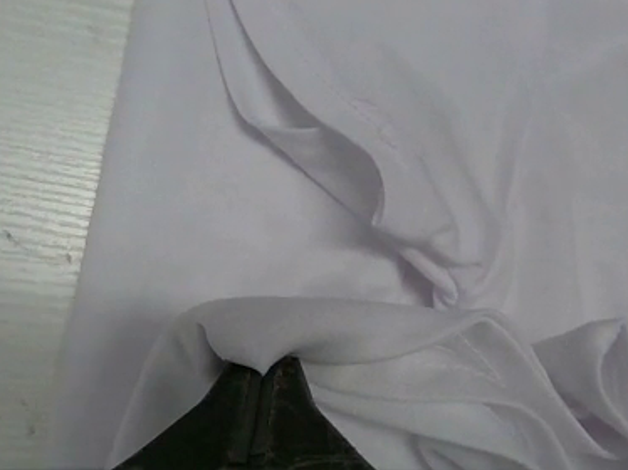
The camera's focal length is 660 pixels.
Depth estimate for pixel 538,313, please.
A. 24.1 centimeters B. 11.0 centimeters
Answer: A
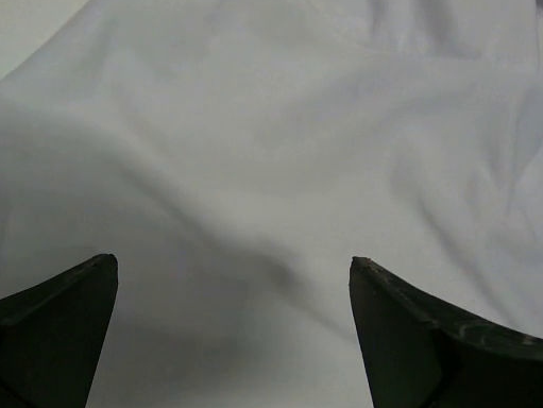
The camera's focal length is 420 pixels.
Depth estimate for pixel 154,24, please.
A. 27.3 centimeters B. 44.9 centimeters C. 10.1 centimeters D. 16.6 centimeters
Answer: D
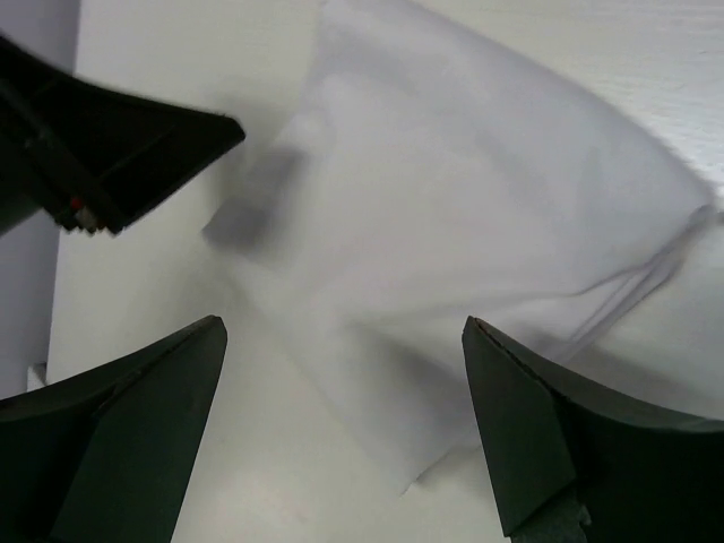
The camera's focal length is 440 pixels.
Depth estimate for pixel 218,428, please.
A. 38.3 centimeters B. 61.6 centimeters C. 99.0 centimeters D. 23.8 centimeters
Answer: A
